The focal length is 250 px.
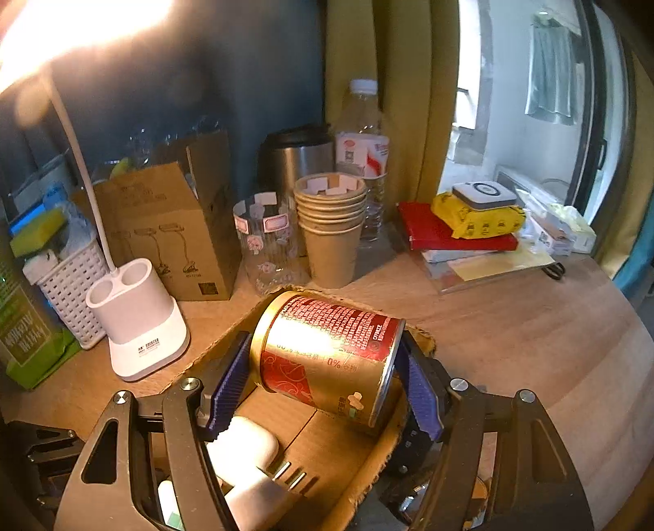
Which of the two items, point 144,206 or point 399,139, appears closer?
point 144,206

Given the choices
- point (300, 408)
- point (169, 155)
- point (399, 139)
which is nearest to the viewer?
point (300, 408)

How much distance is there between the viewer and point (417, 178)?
356 mm

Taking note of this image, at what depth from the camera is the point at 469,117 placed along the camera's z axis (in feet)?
5.13

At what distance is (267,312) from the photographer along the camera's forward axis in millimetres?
109

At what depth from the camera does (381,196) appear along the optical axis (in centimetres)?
31.5

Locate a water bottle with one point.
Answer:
[364, 159]

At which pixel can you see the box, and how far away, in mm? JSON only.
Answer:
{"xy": [339, 445], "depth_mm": 152}

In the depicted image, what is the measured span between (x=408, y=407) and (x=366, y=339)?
5.9 centimetres

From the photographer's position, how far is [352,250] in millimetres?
265

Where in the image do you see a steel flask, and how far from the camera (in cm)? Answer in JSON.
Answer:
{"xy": [294, 159], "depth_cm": 26.1}

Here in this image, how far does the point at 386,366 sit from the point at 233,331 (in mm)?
117

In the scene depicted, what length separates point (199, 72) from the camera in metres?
0.20

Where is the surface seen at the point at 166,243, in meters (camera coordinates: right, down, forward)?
(-0.164, -0.025, 0.227)

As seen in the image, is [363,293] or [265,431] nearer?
[265,431]

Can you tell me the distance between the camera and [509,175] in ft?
5.36

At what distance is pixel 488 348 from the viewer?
8.20 inches

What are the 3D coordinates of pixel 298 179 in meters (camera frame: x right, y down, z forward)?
(-0.029, -0.101, 0.275)

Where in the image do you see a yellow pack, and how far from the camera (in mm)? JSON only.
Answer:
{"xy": [478, 217], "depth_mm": 276}

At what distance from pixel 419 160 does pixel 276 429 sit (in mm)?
378

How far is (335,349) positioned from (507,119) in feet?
8.12
